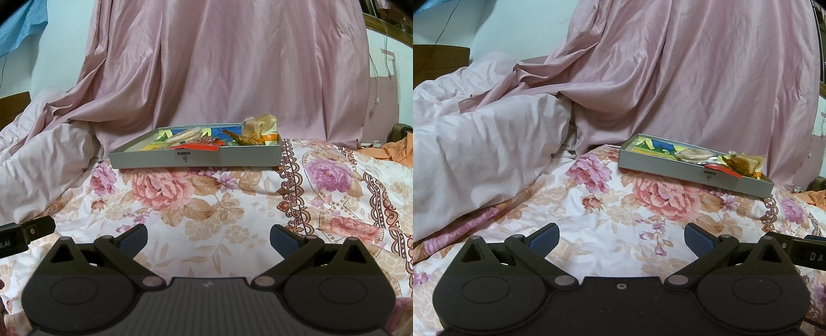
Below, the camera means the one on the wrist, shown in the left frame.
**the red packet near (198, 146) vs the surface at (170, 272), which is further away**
red packet near (198, 146)

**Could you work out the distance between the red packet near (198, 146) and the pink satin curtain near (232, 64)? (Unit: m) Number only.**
0.396

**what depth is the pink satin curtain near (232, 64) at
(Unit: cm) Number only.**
52.8

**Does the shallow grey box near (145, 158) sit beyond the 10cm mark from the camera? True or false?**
True.

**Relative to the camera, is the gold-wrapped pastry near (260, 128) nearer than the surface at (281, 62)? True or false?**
True.

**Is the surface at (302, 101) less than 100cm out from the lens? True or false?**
True.

